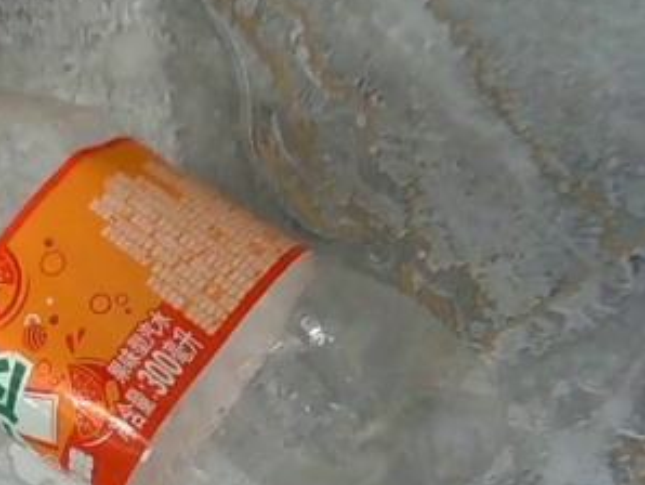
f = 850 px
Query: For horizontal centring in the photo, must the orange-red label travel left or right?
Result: right
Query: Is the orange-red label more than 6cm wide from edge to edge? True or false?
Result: False.
